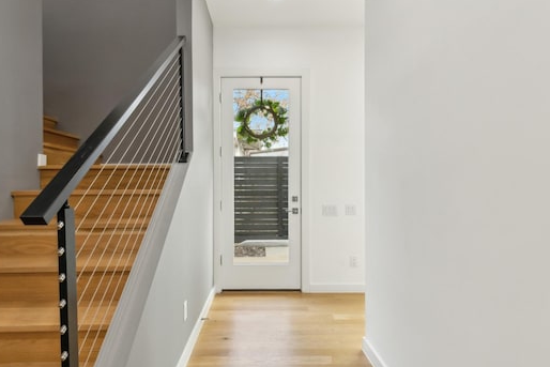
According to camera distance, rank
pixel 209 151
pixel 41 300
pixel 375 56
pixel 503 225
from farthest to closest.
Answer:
pixel 209 151
pixel 375 56
pixel 41 300
pixel 503 225

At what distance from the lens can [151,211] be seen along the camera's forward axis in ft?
7.02

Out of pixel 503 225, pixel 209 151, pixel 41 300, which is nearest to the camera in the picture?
pixel 503 225

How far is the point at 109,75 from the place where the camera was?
3769 millimetres

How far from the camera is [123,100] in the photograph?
60.0 inches

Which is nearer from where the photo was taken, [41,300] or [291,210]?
[41,300]

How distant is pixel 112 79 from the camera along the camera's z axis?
377 cm

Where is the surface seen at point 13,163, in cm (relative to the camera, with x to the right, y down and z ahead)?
(-168, -13, 232)

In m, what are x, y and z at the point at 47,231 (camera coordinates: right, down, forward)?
(-1.23, 0.26, 1.97)

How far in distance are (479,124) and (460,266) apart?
50 centimetres

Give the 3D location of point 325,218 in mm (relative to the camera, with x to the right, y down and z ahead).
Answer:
(520, 364, 3875)

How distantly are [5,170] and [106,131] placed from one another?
4.74 feet

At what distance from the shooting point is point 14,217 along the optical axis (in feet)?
7.55

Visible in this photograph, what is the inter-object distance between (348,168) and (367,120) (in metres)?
1.50

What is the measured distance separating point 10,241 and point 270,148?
8.12 feet

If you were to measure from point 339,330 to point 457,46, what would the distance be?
2.22 m

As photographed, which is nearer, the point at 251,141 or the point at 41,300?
the point at 41,300

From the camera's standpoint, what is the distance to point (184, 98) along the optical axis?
8.29 ft

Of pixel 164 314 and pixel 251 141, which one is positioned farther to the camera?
pixel 251 141

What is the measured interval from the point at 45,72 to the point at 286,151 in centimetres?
256

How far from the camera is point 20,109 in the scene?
2.41 m

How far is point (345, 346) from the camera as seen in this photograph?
2584 mm

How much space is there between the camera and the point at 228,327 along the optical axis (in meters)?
2.88
